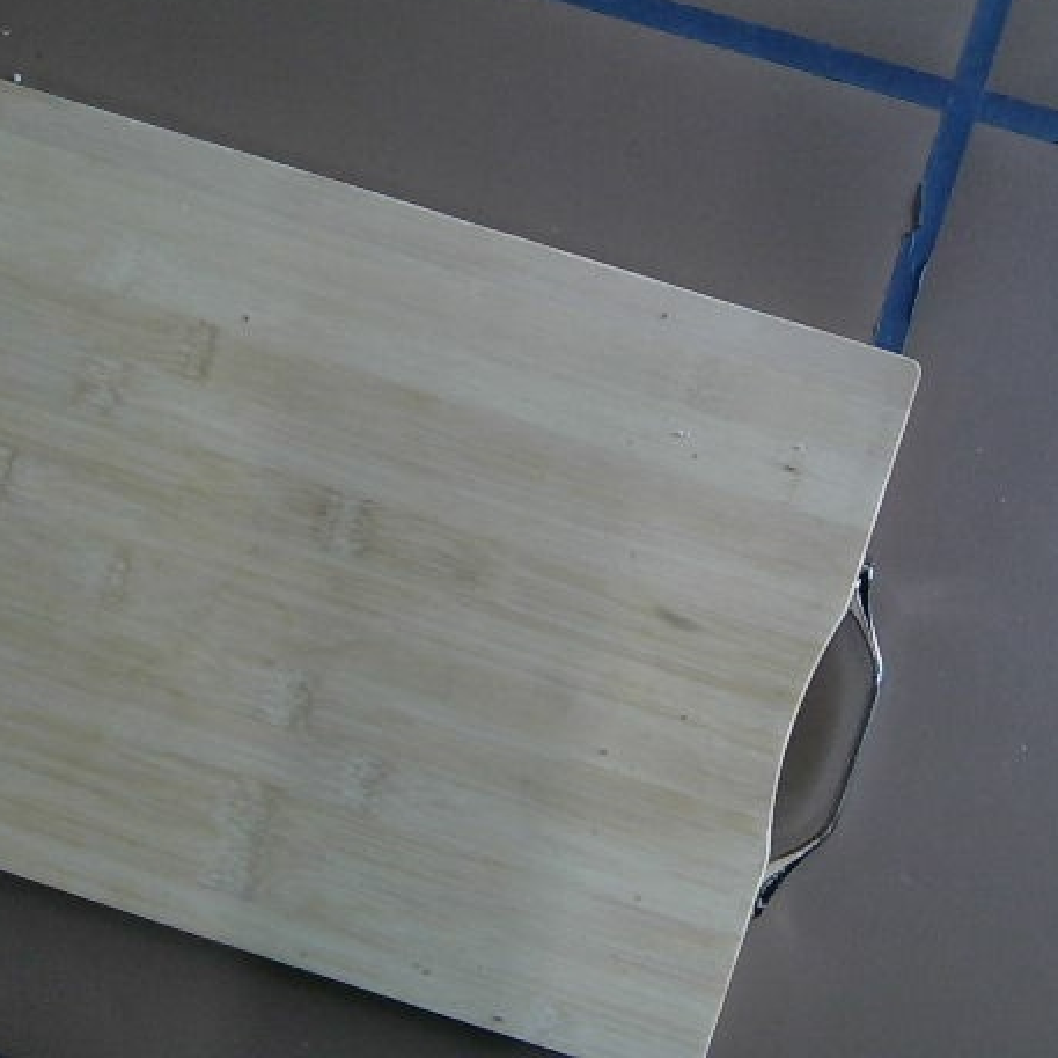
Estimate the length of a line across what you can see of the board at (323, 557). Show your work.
Actual span ≈ 24.3 cm
Edge pixels: (207, 936), (431, 211)
Span in pixels = √((431 − 207)² + (936 − 211)²) = 759 px
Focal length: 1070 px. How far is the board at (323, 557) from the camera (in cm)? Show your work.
Distance = focal length × actual span ÷ span in pixels = 1070 × 24.3 ÷ 759 = 34.3 cm
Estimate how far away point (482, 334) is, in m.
0.339
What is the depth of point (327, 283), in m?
0.340
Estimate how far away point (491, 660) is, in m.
0.339
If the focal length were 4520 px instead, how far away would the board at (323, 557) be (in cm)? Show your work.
Distance = focal length × actual span ÷ span in pixels = 4520 × 24.3 ÷ 759 = 144.7 cm
